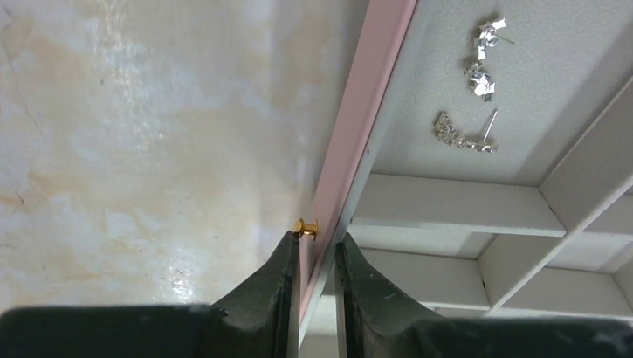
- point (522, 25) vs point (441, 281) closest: point (522, 25)
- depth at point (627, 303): 19.2 cm
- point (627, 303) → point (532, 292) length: 5.5 cm
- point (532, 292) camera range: 18.6 cm
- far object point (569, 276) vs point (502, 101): point (569, 276)
